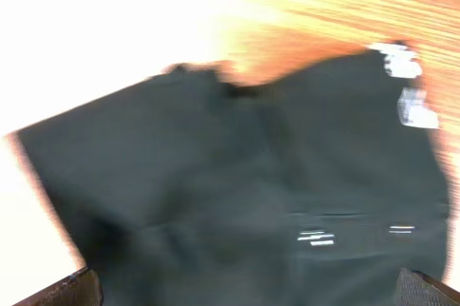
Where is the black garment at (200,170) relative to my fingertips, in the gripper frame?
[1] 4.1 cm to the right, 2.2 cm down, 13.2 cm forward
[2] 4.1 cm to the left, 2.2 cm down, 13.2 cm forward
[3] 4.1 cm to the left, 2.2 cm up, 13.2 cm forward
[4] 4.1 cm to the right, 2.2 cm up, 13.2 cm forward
[2]
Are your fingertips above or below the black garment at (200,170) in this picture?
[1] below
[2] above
[1]
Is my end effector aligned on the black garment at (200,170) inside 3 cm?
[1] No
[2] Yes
[1]
